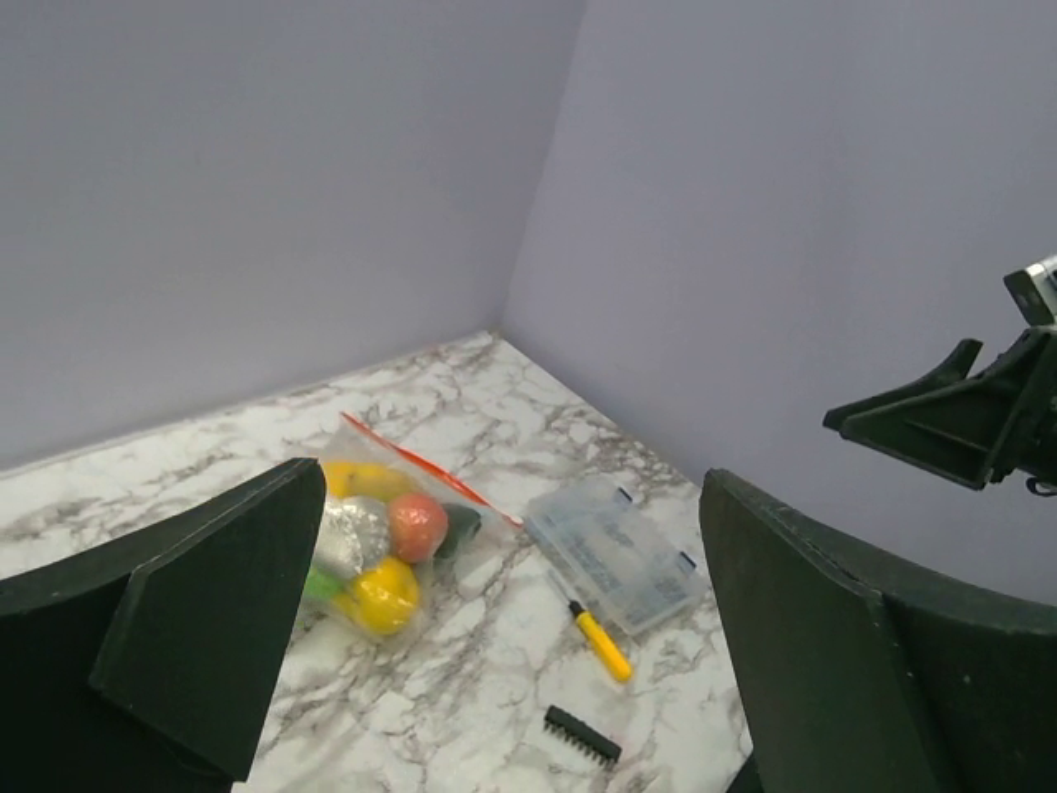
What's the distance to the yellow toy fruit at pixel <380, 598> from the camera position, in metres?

0.600

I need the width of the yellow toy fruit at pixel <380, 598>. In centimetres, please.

6.9

